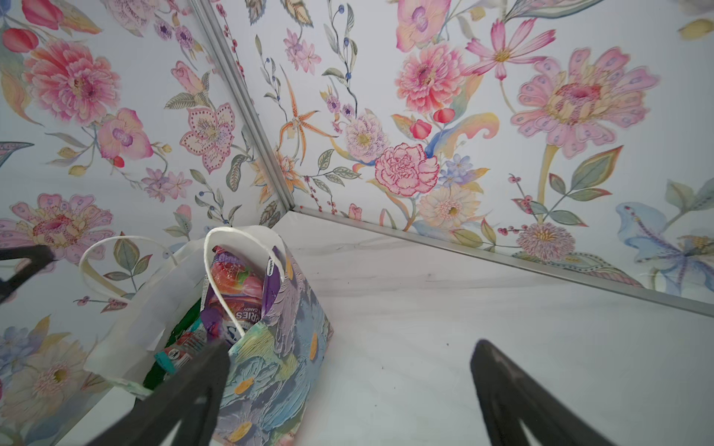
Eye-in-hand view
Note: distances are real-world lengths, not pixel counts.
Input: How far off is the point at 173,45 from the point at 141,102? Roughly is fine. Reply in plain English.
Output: 6 inches or so.
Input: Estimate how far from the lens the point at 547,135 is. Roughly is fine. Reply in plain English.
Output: Depth: 16 inches.
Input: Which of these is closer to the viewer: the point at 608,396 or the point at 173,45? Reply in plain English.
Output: The point at 608,396 is nearer.
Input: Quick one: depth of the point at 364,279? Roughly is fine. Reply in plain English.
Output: About 22 inches from the camera.
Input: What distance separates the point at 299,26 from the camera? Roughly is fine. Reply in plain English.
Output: It's about 20 inches away.
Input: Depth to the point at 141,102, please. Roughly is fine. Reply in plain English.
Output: Approximately 21 inches.
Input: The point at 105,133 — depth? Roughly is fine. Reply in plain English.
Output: About 20 inches.
